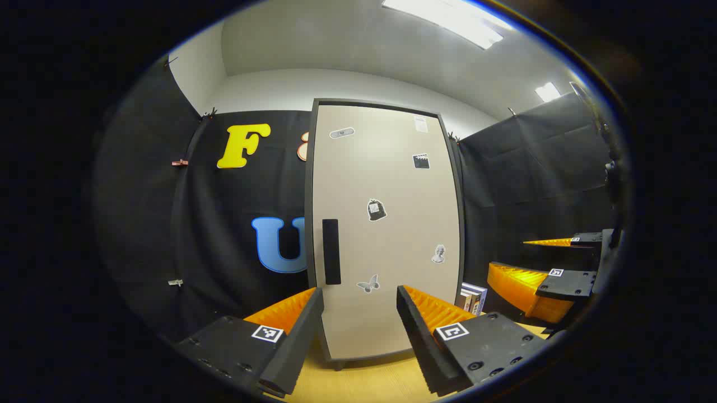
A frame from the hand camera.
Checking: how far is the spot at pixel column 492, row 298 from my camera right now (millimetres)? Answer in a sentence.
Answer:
The camera sees the spot at pixel column 492, row 298 at a depth of 567 millimeters.
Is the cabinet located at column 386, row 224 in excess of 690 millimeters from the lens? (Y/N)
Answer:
N
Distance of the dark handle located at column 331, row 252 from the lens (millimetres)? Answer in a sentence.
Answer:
The image puts the dark handle located at column 331, row 252 at a depth of 320 millimeters.
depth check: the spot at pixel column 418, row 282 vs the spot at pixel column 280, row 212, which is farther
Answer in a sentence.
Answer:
Measured from the camera, the farther of the spot at pixel column 418, row 282 and the spot at pixel column 280, row 212 is the spot at pixel column 280, row 212.
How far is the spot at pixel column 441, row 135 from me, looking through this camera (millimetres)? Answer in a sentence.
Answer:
The distance from the camera to the spot at pixel column 441, row 135 is 426 millimeters.
